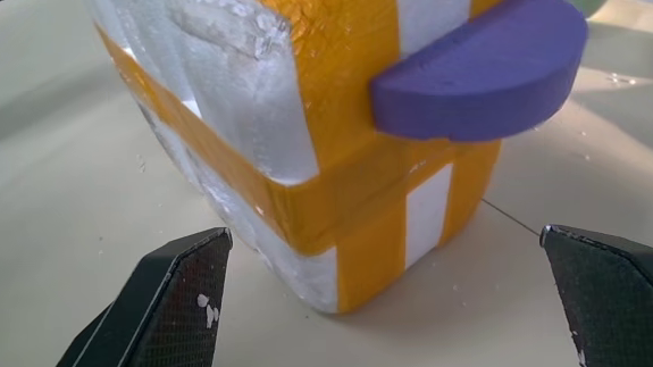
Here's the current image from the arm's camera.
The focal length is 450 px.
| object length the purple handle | 8.5 cm. |
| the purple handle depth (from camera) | 16.5 cm. |
